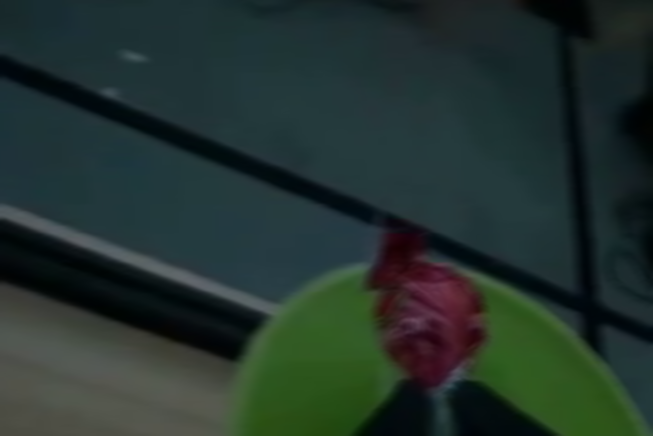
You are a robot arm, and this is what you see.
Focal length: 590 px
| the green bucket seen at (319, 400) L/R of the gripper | left |
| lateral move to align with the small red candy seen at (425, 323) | 0.4 cm left |
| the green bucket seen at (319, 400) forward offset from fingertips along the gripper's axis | 9.9 cm |
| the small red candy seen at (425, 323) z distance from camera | 10.6 cm |
